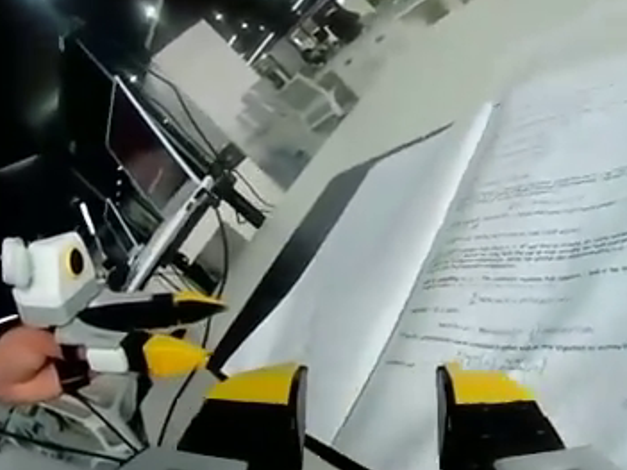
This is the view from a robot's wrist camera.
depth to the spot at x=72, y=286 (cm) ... 26.6
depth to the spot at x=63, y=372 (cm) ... 26.8
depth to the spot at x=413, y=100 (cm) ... 52.5
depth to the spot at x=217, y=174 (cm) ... 66.6
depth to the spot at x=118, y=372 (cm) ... 24.3
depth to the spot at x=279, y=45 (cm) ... 462.7
